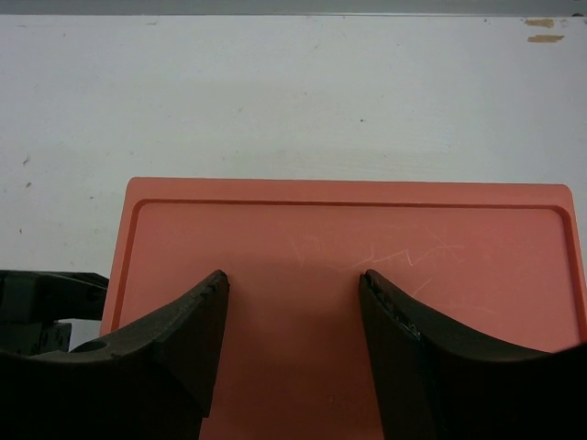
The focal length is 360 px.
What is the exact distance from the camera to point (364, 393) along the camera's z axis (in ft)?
0.46

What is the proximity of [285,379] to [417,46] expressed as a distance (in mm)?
332

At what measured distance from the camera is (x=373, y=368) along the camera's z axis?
0.13 meters

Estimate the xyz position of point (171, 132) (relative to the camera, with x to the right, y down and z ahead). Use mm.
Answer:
(-122, -86, 344)

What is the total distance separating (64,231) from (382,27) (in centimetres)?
36.1

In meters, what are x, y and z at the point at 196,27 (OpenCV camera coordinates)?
(-0.107, -0.205, 0.377)

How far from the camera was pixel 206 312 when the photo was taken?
0.364 feet

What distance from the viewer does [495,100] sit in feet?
1.06

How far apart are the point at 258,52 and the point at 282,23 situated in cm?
4.2

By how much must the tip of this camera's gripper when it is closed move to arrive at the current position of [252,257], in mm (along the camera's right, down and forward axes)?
(-17, -8, 6)

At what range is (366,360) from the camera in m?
0.14

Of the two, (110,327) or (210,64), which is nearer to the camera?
(110,327)

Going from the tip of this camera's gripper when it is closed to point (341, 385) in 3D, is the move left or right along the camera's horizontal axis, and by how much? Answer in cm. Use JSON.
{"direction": "right", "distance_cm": 1.9}

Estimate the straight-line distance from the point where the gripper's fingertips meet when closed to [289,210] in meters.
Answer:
0.03

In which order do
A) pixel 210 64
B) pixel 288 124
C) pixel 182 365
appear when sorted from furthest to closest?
pixel 210 64, pixel 288 124, pixel 182 365

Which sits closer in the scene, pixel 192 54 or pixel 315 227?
pixel 315 227

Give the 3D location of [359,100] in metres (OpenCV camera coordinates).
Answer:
(0.058, -0.114, 0.335)

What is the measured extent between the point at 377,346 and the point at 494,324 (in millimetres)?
57

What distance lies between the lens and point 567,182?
297 millimetres

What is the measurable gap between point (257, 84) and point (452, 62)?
187mm

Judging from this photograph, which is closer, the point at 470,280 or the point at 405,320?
the point at 405,320

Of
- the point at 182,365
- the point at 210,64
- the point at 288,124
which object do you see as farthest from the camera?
the point at 210,64

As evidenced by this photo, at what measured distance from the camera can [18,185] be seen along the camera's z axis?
0.34 metres

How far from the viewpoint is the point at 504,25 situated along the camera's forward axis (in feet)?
1.13

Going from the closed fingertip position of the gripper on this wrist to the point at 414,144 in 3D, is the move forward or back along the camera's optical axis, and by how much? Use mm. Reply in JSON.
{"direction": "forward", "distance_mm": 170}

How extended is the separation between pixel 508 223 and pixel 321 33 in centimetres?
29.1

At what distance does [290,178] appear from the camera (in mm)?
320
